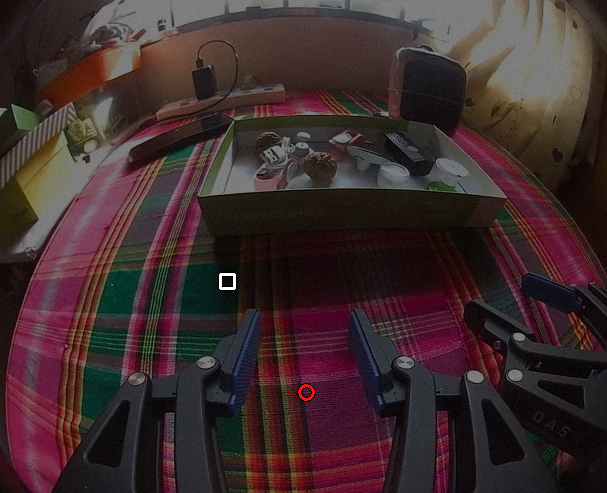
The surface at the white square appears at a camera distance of fourteen centimetres.
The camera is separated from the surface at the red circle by ten centimetres.
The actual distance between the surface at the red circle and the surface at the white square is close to eight centimetres.
